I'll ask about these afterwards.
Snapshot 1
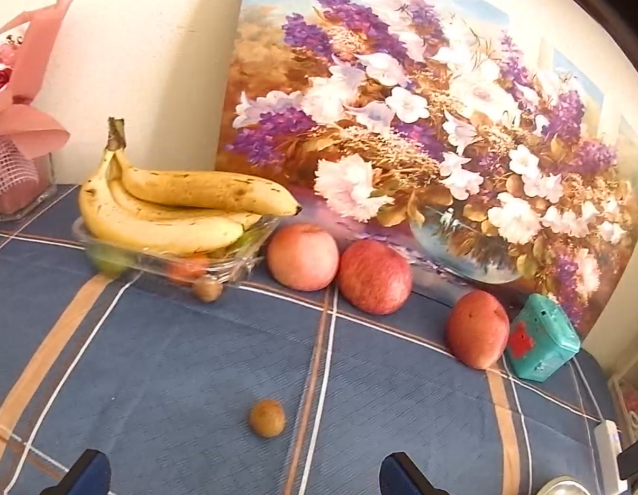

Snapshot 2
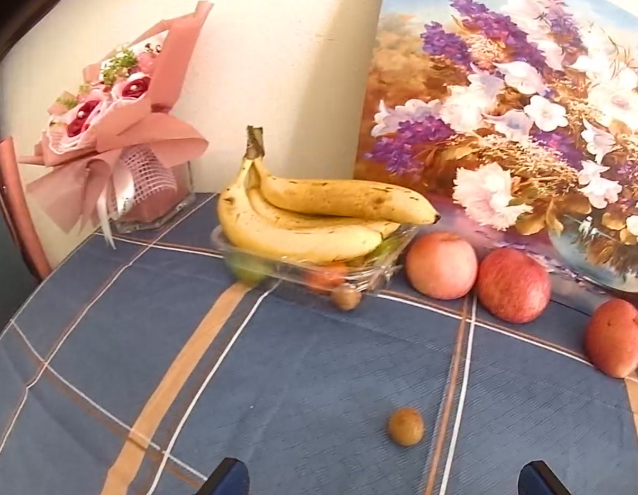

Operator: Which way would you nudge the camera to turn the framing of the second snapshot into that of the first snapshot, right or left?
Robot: right
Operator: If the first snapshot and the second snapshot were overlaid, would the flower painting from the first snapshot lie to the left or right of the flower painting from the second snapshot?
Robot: left
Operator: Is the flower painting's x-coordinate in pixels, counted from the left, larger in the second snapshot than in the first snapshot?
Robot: yes
